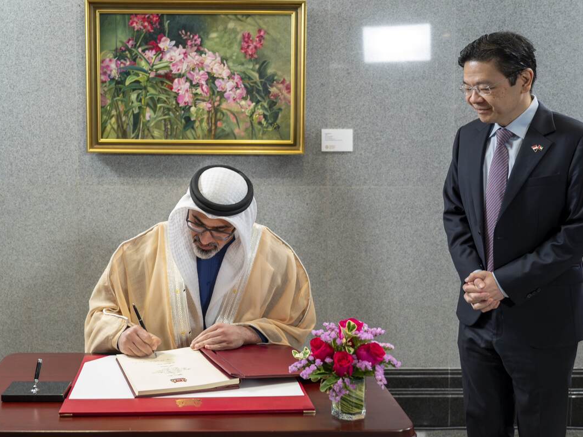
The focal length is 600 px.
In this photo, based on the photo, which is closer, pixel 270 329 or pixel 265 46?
pixel 270 329

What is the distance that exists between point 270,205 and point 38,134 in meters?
1.29

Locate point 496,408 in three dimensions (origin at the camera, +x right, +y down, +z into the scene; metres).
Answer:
(0.80, 0.75, 2.38)

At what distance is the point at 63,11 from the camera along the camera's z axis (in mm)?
3144

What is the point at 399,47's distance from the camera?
3.22 m

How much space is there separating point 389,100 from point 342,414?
6.80ft

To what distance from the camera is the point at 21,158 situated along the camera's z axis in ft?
10.5

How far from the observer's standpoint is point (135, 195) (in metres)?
3.25

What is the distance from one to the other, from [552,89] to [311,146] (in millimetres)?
1327

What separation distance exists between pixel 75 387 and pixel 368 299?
1.95 metres

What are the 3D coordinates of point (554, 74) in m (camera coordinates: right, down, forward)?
(1.41, -0.77, 3.26)

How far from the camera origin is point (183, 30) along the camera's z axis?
312 centimetres

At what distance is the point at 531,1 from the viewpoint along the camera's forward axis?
322cm

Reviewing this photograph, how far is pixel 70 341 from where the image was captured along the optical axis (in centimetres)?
331

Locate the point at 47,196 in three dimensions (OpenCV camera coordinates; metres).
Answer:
(-1.31, -0.12, 3.22)

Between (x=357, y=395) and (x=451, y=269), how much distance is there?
6.31 feet

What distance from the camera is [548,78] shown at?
10.7ft

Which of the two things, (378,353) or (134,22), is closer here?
(378,353)

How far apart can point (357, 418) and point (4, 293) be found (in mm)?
2429

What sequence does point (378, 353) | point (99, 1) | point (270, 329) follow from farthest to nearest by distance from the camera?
point (99, 1), point (270, 329), point (378, 353)

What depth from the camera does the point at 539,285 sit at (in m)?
2.25

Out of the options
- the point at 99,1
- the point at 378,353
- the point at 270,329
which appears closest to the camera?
the point at 378,353
